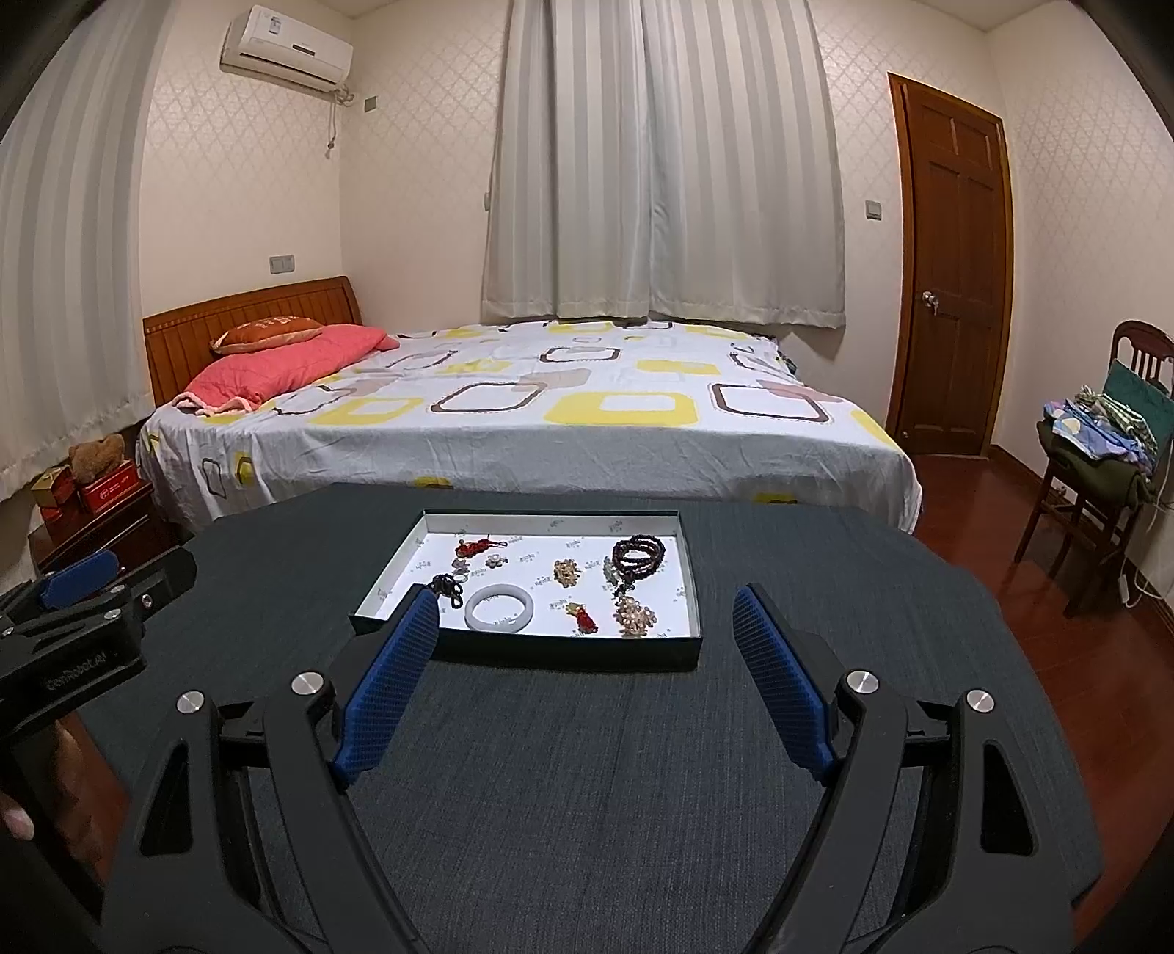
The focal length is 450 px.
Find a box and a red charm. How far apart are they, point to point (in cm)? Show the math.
Box: at (540, 538), depth ≈ 55.2 cm
Red charm: at (483, 544), depth ≈ 53.2 cm
Offset across the image ≈ 6.8 cm
Depth offset = 55.2 - 53.2 = 2.0 cm
Straight-line distance = √(offset across the image² + depth offset²) = √(6.8² + 2.0²) = 7.1 cm
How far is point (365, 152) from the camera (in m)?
1.778
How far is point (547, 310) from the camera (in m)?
2.002
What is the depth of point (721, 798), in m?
0.243
